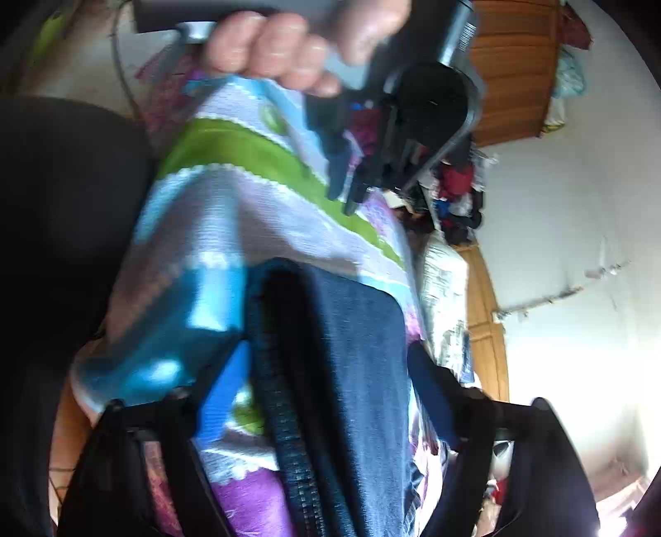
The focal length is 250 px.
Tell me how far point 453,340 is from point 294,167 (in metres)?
1.434

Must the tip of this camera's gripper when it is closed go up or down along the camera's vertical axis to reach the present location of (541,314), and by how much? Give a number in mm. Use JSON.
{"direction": "down", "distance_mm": 283}

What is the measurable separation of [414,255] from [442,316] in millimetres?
432

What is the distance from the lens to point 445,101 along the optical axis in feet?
0.286

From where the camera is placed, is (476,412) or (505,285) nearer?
(476,412)

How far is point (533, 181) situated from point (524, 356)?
1573 millimetres

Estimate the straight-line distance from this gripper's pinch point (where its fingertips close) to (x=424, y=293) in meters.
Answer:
1.326

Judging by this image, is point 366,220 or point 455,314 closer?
point 366,220

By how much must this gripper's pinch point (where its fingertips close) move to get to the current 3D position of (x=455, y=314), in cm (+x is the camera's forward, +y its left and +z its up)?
(128.5, -78.3, -20.1)

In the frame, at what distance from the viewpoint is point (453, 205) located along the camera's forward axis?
1.639 m

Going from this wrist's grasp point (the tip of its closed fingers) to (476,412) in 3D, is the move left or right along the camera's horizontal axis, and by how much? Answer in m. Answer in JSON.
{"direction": "right", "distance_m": 0.045}

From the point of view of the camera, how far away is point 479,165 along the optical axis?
5.066 ft

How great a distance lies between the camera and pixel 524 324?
5.240 ft

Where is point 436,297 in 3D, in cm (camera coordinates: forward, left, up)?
(135.8, -61.7, -12.4)

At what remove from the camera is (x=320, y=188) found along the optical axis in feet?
0.815

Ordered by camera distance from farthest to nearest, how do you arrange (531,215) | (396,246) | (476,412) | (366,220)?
1. (531,215)
2. (396,246)
3. (366,220)
4. (476,412)

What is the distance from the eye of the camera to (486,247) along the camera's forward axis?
5.998 feet

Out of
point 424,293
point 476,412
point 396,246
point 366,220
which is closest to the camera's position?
point 476,412

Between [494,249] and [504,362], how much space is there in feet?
3.058

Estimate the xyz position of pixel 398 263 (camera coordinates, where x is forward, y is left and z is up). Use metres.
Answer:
(0.784, -0.222, 0.038)

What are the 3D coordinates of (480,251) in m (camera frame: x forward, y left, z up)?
(1.847, -1.267, 0.204)

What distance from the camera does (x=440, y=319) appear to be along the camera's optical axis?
4.318 ft

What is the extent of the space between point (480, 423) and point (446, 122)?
0.122 meters

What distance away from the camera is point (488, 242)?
1.830 meters

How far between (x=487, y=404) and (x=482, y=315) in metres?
2.060

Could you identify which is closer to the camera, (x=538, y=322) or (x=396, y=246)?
(x=396, y=246)

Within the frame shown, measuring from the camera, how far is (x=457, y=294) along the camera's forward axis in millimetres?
1467
